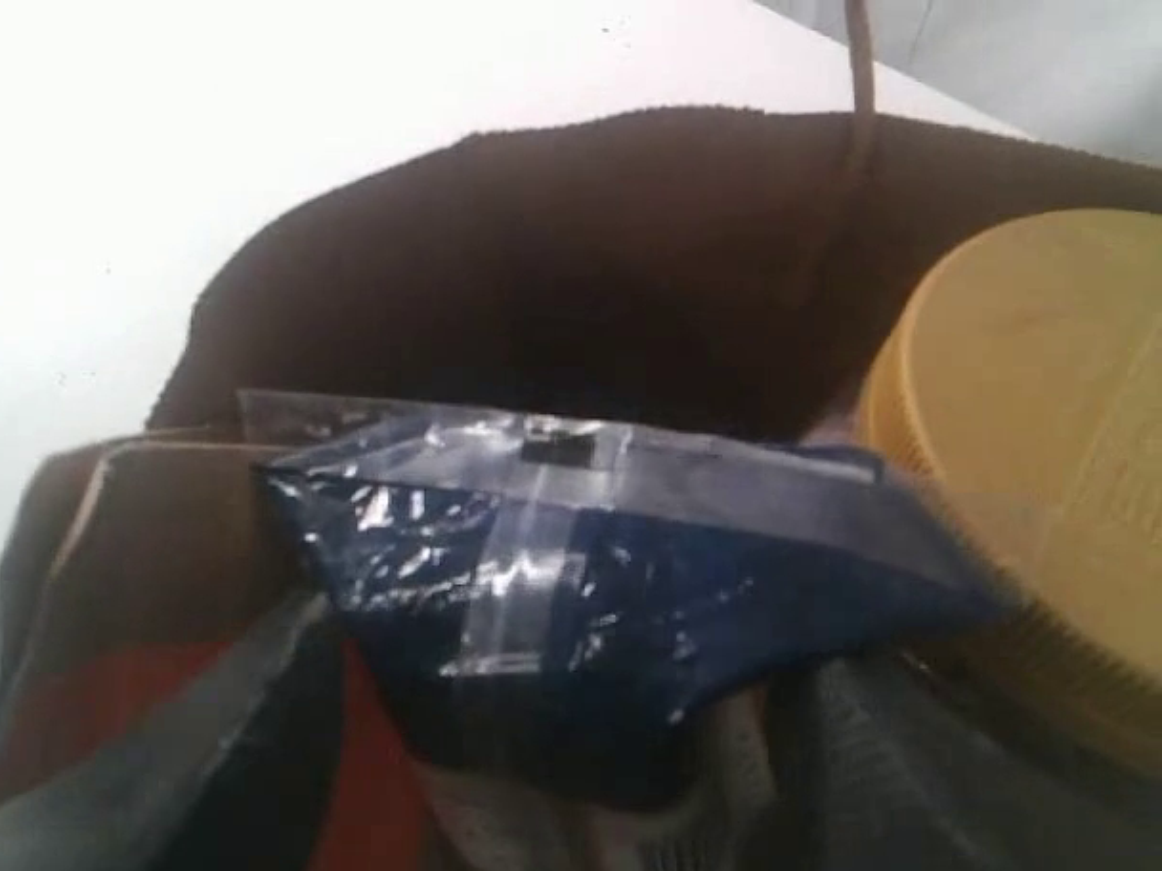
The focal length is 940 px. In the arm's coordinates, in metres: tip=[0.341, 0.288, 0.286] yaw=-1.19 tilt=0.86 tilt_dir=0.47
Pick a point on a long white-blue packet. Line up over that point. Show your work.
Long white-blue packet: pixel (574, 554)
Spot straight below the gripper: (564, 681)
Error right in the image ≈ 0.002 m
Error up in the image ≈ 0.009 m
Image right, in the arm's axes = (cos(yaw), sin(yaw)) = (cos(-1.19), sin(-1.19)) = (0.372, -0.928)
Image up, in the arm's axes = (-sin(yaw), cos(yaw)) = (0.928, 0.372)
Move = error right × image right + error up × image up = 0.002 × (0.372, -0.928) + 0.009 × (0.928, 0.372) = (0.009, 0.001) m
Target = tip + move = (0.341, 0.288) + (0.009, 0.001) = (0.350, 0.289) m
Length of the move = √(0.009² + 0.001²) = 0.009 m
Lined up to begin with (within 0.02 m)? 0.009 < 0.02, so yes
